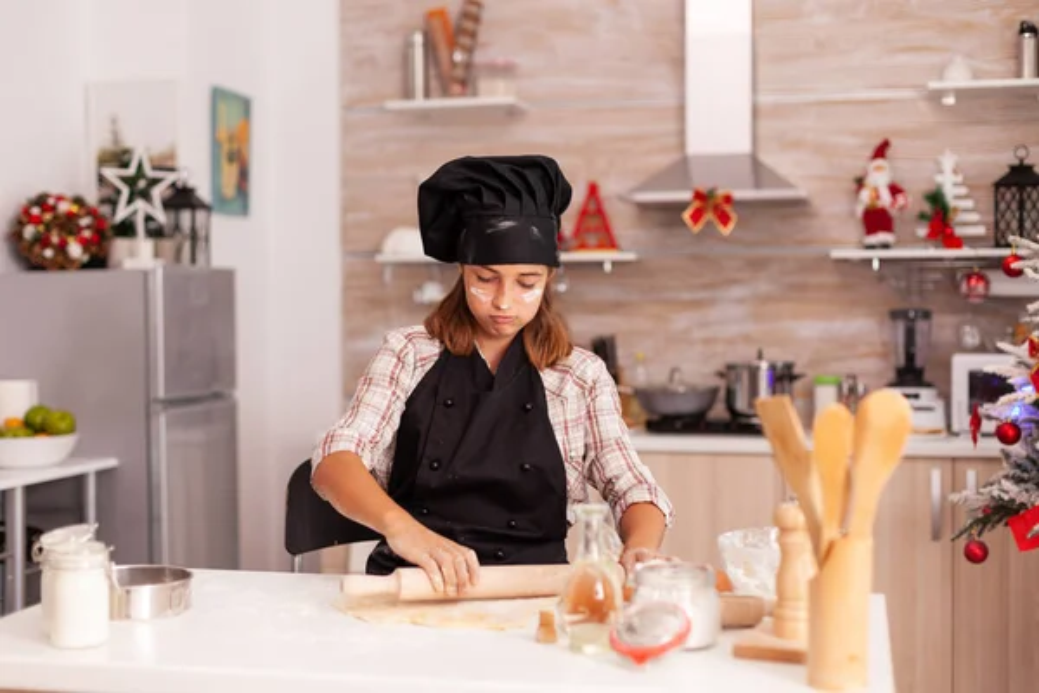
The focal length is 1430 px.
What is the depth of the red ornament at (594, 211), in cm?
502.7
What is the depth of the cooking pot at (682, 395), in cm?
463.3
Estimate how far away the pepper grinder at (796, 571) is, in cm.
185.3
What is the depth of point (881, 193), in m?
4.723
